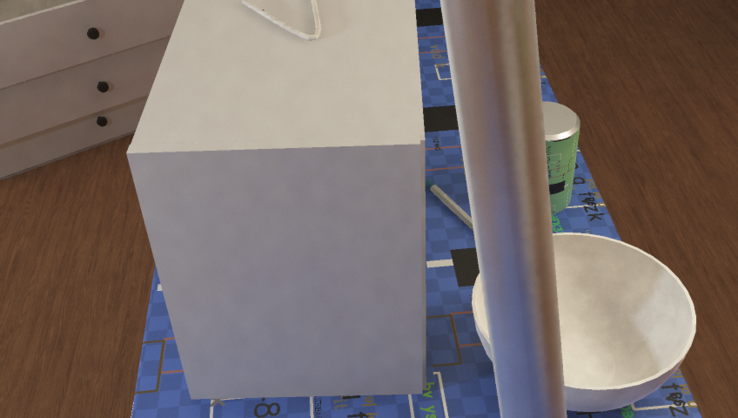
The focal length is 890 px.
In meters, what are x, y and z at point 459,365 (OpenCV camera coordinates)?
(0.085, 0.147, 0.838)

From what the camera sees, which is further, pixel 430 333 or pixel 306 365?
pixel 430 333

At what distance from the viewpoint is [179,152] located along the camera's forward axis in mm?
646

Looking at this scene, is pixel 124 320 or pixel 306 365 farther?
pixel 124 320

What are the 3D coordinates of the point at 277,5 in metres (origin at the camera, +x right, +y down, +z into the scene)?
(-0.085, -0.187, 0.822)

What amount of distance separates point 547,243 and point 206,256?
33.6 centimetres

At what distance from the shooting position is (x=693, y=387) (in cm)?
171.0

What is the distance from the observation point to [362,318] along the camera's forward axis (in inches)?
29.62

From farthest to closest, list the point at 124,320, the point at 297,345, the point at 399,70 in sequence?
the point at 124,320
the point at 297,345
the point at 399,70

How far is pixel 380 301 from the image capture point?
0.74 meters

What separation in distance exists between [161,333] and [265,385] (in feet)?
0.47

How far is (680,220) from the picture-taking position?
2.09 metres

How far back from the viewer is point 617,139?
235.6 cm

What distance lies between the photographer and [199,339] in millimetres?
770

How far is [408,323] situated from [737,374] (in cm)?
121.1

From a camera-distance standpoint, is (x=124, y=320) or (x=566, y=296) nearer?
(x=566, y=296)

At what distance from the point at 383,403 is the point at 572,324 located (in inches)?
7.97

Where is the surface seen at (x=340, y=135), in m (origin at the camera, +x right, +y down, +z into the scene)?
(-0.021, -0.054, 0.653)

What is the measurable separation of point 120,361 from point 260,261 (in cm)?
122.0

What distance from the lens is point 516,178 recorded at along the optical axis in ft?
1.39

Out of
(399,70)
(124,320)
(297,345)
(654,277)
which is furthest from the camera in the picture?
(124,320)

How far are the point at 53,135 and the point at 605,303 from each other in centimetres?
183.6

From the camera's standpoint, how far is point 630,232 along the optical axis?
2.06 metres
